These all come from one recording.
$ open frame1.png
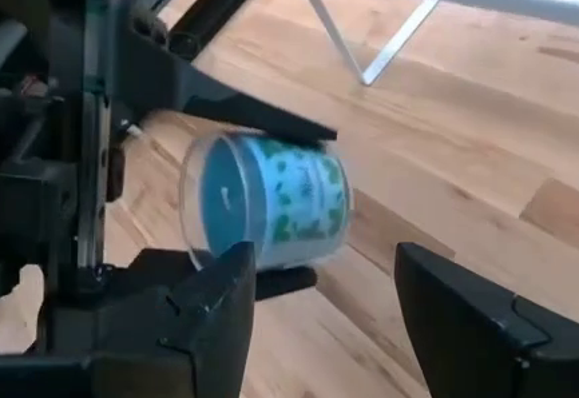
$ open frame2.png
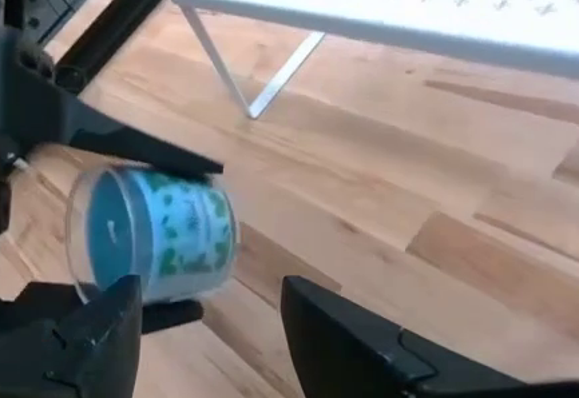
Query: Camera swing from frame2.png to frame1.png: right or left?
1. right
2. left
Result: 2
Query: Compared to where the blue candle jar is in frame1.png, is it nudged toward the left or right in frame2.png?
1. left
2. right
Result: 1
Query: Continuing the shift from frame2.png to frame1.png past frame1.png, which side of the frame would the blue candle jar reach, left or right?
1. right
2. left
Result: 1
